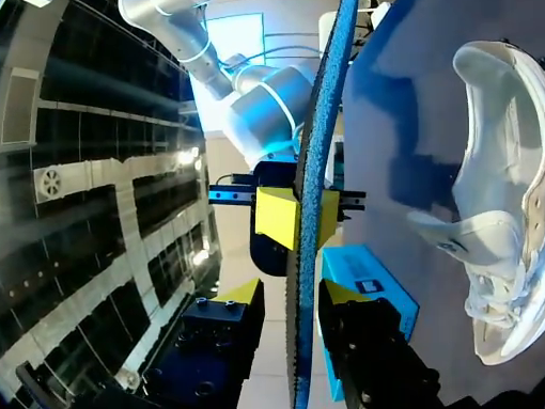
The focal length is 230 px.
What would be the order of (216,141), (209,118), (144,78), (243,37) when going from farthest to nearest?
(144,78), (216,141), (209,118), (243,37)

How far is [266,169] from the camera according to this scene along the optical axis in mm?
203

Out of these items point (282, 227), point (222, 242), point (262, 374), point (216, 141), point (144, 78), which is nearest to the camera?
point (282, 227)

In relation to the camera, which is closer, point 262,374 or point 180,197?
point 262,374

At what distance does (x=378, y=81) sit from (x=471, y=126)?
1.489 ft

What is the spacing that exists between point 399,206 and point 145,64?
5.886m

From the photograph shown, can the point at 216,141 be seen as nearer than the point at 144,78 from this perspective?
Yes

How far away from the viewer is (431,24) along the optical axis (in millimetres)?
208

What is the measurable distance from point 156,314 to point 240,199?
5.968 metres

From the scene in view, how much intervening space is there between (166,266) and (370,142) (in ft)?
19.142

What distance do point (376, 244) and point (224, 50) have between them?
5.595ft

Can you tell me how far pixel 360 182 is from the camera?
0.711 meters

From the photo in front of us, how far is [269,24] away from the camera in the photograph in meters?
1.755

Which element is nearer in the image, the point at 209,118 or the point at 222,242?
the point at 209,118

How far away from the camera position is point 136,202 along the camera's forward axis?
432.7 centimetres

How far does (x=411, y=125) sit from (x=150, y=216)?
17.779 feet

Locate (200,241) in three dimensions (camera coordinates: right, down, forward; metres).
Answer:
(-2.280, 1.184, 6.822)

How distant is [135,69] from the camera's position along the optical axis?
3.742m

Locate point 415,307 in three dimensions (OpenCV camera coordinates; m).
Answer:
(0.261, 0.197, 0.330)

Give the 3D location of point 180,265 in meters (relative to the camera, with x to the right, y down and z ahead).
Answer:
(-2.613, 1.716, 5.834)

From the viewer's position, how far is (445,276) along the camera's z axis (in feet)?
0.856

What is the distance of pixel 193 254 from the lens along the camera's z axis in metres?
6.546

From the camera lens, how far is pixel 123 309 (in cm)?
357.6
